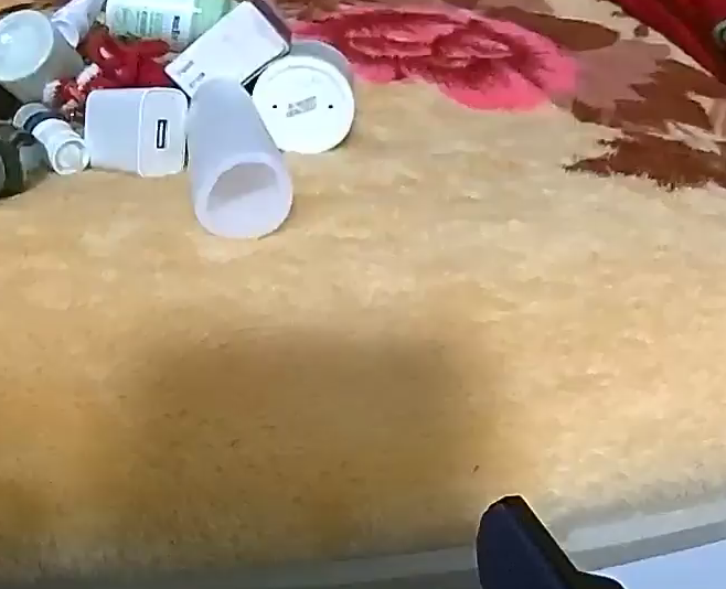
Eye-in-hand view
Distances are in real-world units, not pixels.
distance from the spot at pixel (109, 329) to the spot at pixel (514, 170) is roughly 18 cm
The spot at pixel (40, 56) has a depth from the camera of 29 cm.
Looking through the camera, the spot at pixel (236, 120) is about 24 cm away.
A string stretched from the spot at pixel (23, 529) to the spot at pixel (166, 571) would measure 4 cm.
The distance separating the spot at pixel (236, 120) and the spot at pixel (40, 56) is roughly 14 cm.
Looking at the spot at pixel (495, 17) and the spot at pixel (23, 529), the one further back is the spot at pixel (495, 17).
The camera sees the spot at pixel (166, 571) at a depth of 16 cm.
